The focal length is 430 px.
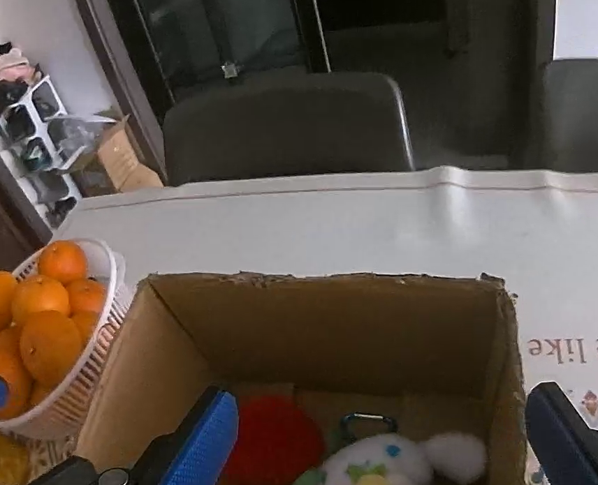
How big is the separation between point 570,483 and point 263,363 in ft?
0.922

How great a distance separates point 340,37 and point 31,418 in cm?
305.7

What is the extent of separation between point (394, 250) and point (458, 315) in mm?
223

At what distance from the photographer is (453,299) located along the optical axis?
0.223m

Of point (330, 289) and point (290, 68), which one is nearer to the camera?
point (330, 289)

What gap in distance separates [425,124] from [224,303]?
1.760m

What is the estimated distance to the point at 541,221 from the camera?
1.377ft

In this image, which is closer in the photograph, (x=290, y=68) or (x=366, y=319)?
(x=366, y=319)

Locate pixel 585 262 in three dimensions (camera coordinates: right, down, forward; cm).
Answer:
(28.8, 1.6, 36.6)

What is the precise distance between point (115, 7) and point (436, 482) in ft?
5.741

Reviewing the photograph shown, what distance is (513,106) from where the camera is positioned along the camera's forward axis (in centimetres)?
143.6

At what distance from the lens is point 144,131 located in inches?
66.41

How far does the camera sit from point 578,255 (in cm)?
37.5

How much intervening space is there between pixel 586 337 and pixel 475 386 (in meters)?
0.128

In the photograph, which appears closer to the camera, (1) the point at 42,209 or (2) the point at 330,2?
(1) the point at 42,209

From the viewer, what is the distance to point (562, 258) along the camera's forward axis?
378mm

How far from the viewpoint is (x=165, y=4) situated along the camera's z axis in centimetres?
136.6

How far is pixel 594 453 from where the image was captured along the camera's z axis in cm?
6.6

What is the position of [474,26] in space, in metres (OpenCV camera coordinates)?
(0.576, -0.772, 1.282)

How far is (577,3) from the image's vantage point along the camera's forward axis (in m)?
0.900

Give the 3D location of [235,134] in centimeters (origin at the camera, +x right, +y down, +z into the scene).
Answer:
(-9.4, -15.4, 60.2)

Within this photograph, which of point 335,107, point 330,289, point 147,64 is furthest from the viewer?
point 147,64

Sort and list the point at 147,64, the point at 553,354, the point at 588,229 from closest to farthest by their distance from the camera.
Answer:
the point at 553,354
the point at 588,229
the point at 147,64
